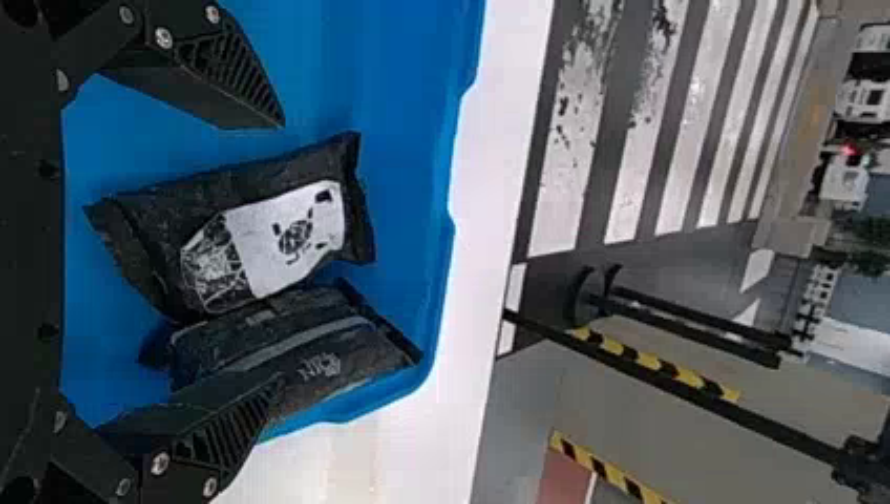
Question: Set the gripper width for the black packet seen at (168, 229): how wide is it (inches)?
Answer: 2.8 inches

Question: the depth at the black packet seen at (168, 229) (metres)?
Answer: 0.216 metres

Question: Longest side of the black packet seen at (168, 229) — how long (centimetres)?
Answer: 13.4 centimetres

